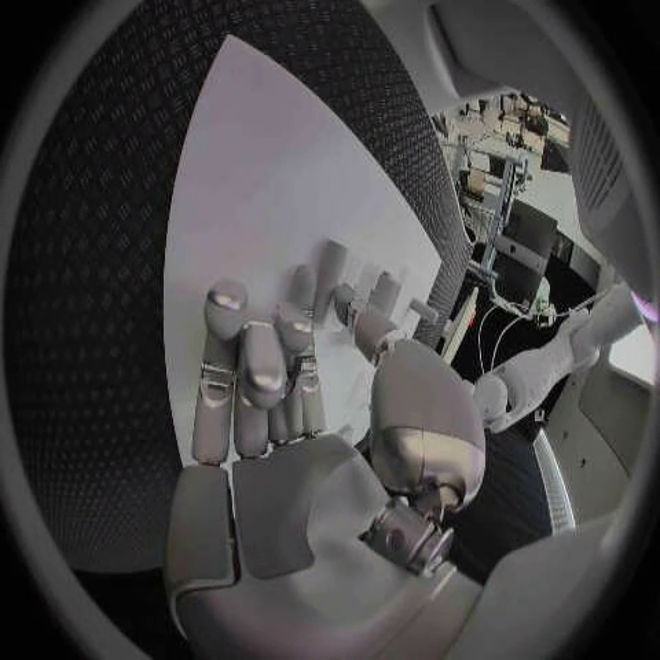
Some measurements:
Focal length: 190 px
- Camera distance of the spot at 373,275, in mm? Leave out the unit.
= 160
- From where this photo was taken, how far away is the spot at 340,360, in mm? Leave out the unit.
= 204
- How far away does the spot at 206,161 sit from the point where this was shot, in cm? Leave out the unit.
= 6.2
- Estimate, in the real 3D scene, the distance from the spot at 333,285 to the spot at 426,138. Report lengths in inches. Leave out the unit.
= 7.4
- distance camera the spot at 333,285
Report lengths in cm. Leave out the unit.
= 13.9
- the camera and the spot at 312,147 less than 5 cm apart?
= no
